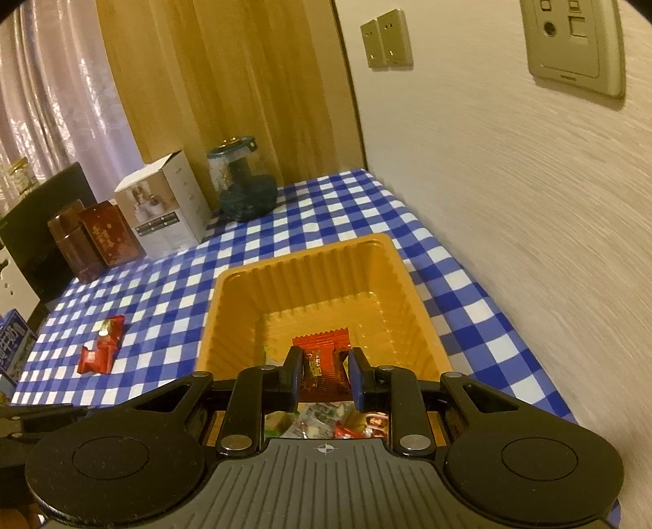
### Which is nearer in depth, the spot at (244, 208) or the checked cloth at (171, 293)?
In the depth comparison of the spot at (244, 208) and the checked cloth at (171, 293), the closer one is the checked cloth at (171, 293).

### I want to know how far the spot at (92, 147) is from the camera. (in cm) No need to be exact.
Seen from the camera, the spot at (92, 147) lies at a depth of 117 centimetres.

### Going by depth from the camera, is the spot at (426, 265) the nearer one relative to the spot at (564, 405)?
No

### Distance to the spot at (90, 121) exceeds distance to the spot at (115, 277) by how much? (in cm) No need to be exact.
The additional distance from the camera to the spot at (90, 121), beyond the spot at (115, 277), is 49 centimetres.

### How far away from the viewer does the spot at (126, 167) sit? (in cm) No need to be exact.
The spot at (126, 167) sits 128 centimetres from the camera.

### Could you work out the distance between the spot at (115, 277) and the checked cloth at (171, 293)? (in cm) No need to be exact.
Measured point to point, the spot at (115, 277) and the checked cloth at (171, 293) are 24 centimetres apart.

### Can you estimate how far the spot at (244, 208) is from the spot at (92, 147)? (in cm) No need to be exact.
Measured point to point, the spot at (92, 147) and the spot at (244, 208) are 136 centimetres apart.

### Next, the distance between the spot at (126, 167) and the spot at (90, 121). (in cm) No need to be exact.
The vector from the spot at (126, 167) to the spot at (90, 121) has a length of 36 centimetres.

